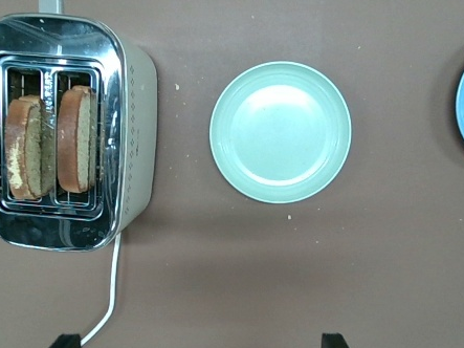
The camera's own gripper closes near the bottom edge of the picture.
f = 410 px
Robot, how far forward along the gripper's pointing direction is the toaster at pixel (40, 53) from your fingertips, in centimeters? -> roughly 25.8 centimeters
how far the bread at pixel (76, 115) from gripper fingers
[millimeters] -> roughly 281 millimeters
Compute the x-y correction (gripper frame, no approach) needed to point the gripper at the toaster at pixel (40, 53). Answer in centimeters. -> left 18.0 centimeters, up 17.6 centimeters
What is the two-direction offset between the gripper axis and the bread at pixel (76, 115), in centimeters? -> left 13.1 centimeters, up 11.1 centimeters
